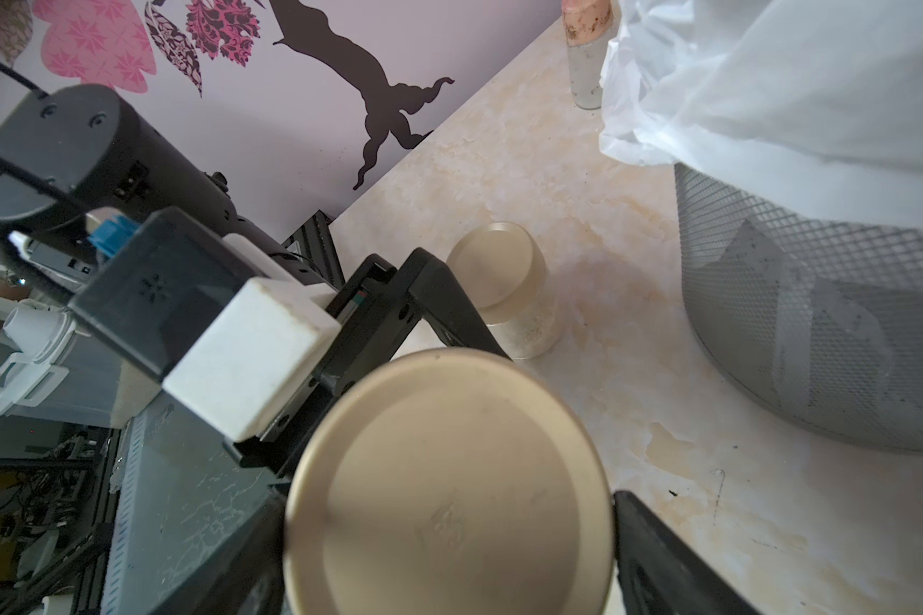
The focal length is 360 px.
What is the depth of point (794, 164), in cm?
9.3
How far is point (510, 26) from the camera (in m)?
0.617
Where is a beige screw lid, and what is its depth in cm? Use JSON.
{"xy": [439, 426], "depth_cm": 9.3}
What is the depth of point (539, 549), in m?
0.087
